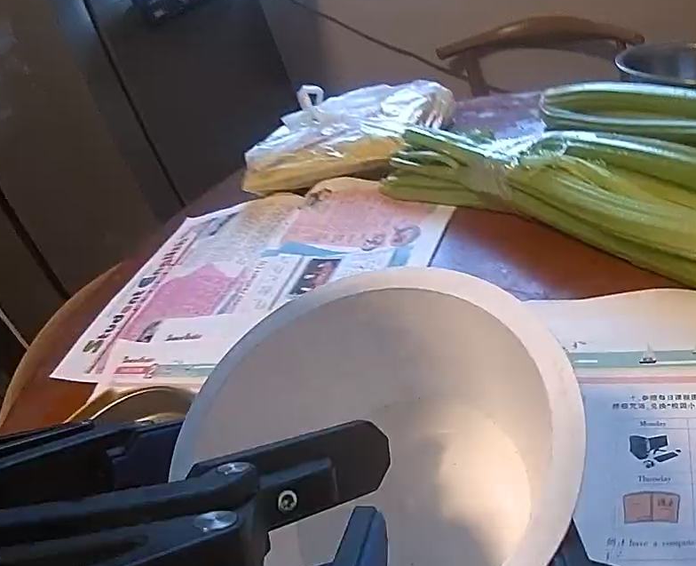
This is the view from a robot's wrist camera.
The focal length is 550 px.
Q1. Pick the nearer of the surface at (574, 334) and the surface at (595, 444).
A1. The surface at (595, 444)

Q2. closest to cam between the surface at (340, 184) and the surface at (633, 503)?
A2. The surface at (633, 503)

Q3. Quick one: the surface at (661, 451) or the surface at (143, 325), which is farther out from the camera?
A3. The surface at (143, 325)

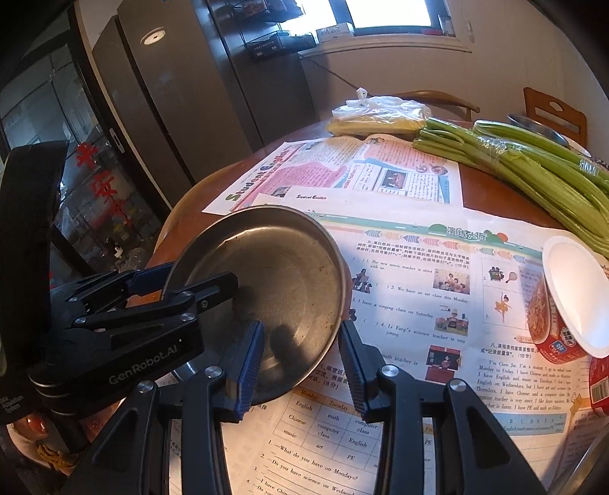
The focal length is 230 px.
Q4. Pick the nearer of the surface at (402, 199) and the surface at (275, 234).
A4. The surface at (275, 234)

Q5. closest to cam between the surface at (230, 435) and the surface at (458, 126)?
A5. The surface at (230, 435)

Q6. Quick one: the surface at (445, 124) or the surface at (442, 249), which is farther out from the camera?
A6. The surface at (445, 124)

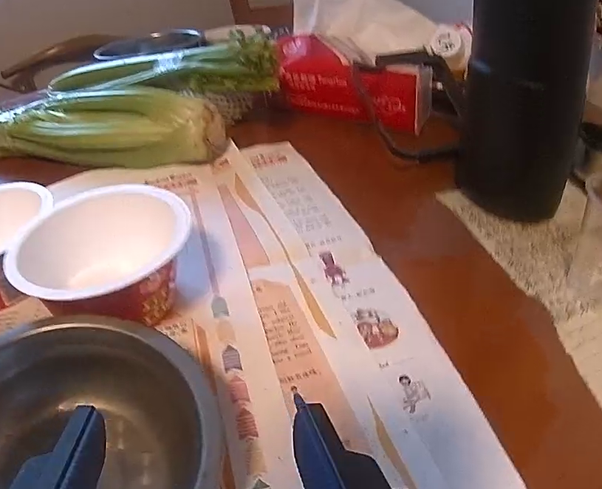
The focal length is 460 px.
Q7. Pick the nearer of the surface at (88, 441) and the surface at (462, 35).
A7. The surface at (88, 441)

Q8. closest to cam between the surface at (226, 440) and the surface at (196, 267)?
A8. The surface at (226, 440)

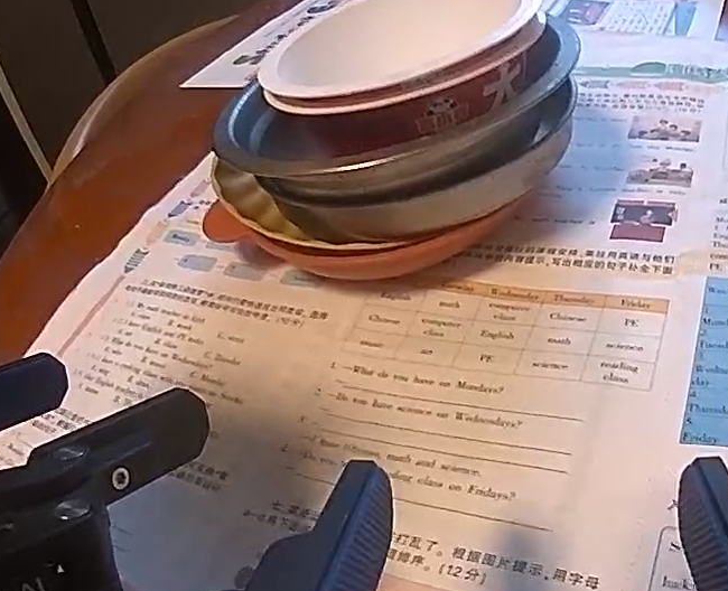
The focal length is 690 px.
Q9. Pick the nearer of the surface at (202, 169) and the surface at (606, 179).
A9. The surface at (606, 179)

Q10. closest to cam between the surface at (257, 227) and the surface at (528, 572)?
A10. The surface at (528, 572)

